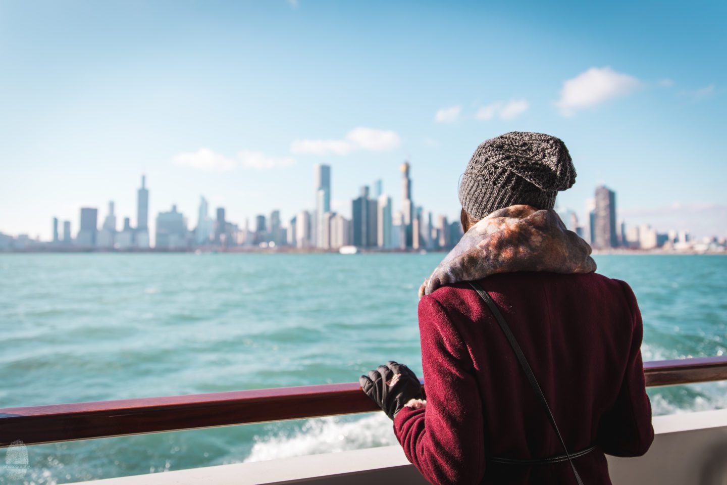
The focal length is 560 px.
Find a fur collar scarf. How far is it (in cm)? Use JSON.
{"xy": [513, 248], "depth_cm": 103.1}
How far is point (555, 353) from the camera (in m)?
1.084
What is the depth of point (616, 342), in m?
1.136
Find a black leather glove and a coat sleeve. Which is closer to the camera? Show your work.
Black leather glove: pixel (391, 387), depth ≈ 132.8 cm
Coat sleeve: pixel (629, 400), depth ≈ 118.9 cm
Comparison: 118.9 < 132.8
Closer: coat sleeve
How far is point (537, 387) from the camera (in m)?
1.049
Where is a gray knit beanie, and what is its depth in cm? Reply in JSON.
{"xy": [516, 172], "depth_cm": 108.2}
